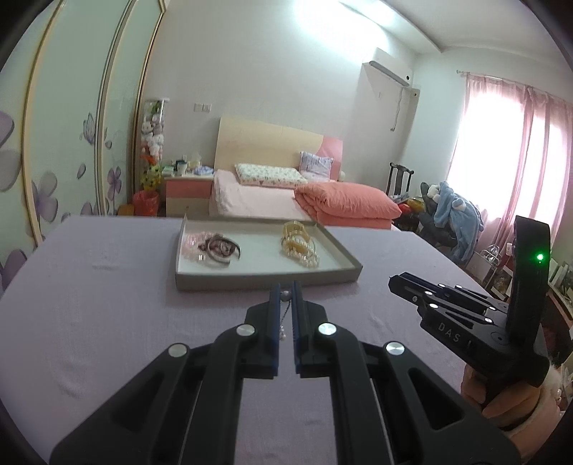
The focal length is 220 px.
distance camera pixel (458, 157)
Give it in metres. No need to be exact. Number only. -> 2.02
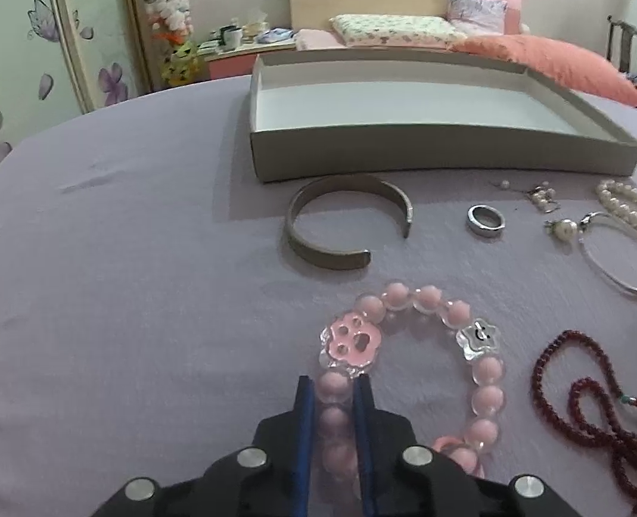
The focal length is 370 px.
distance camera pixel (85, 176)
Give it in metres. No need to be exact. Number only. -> 0.26
